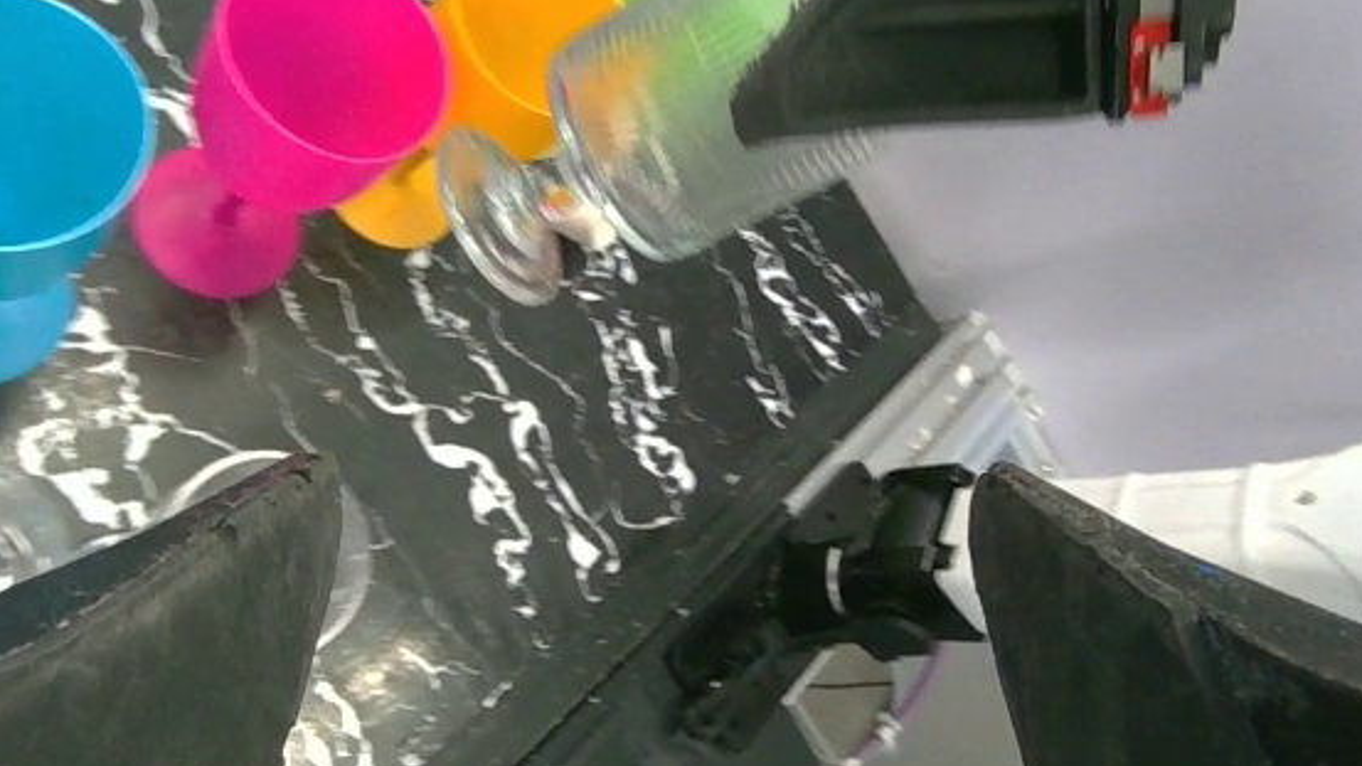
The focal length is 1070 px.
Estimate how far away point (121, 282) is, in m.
0.464
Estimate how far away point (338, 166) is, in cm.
36.4
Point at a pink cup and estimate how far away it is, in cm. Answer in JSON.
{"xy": [321, 70], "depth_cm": 42.4}
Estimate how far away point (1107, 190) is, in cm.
68.8
